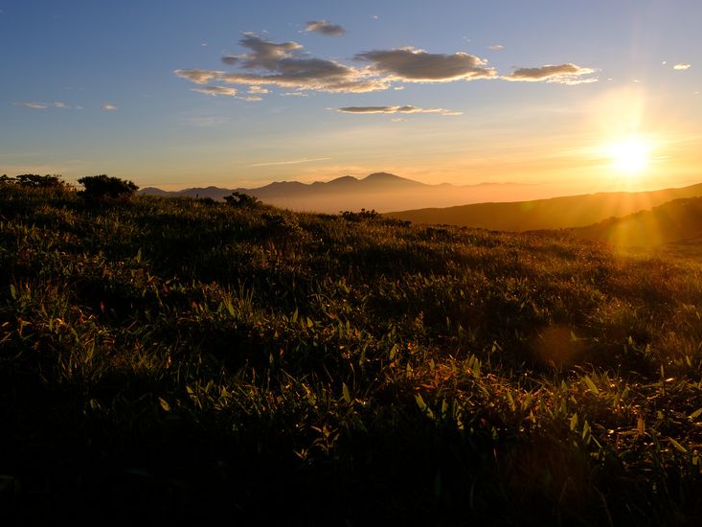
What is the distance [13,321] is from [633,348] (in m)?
5.76

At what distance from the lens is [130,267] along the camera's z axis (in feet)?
20.5

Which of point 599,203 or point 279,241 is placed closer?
point 279,241

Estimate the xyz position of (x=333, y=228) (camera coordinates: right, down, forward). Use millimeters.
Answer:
(-407, -780, 11574)

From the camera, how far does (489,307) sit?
6.86 metres

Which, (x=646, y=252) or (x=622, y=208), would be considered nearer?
(x=646, y=252)

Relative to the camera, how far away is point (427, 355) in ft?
15.7

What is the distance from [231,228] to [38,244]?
3.57 meters

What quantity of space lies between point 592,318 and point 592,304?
0.83 metres

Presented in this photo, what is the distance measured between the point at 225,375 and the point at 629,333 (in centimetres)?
456

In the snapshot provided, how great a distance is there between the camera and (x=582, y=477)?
9.05ft

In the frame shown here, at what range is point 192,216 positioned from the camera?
10.4 meters

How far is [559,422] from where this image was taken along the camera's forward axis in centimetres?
323

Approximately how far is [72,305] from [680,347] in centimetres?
603

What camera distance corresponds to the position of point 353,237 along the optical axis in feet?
34.7

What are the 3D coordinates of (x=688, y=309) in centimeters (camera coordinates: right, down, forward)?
(435, 59, 709)

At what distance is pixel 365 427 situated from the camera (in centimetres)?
305

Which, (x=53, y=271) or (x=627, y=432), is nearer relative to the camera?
(x=627, y=432)

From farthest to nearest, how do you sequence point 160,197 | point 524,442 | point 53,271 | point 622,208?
point 622,208, point 160,197, point 53,271, point 524,442

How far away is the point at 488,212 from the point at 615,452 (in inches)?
3136

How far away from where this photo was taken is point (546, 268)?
946cm

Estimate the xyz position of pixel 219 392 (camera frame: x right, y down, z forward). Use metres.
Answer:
(-0.89, 0.87, 3.45)

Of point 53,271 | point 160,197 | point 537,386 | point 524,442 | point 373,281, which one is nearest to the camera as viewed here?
point 524,442
